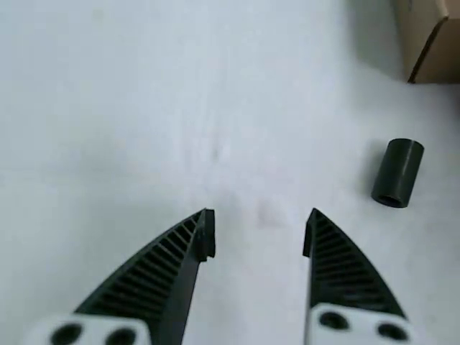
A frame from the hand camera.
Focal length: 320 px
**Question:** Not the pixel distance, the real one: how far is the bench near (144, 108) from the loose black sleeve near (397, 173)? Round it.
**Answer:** 0.16 m

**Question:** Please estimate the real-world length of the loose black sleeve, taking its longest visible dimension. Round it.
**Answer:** 0.04 m

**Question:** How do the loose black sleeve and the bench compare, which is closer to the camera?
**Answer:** The loose black sleeve

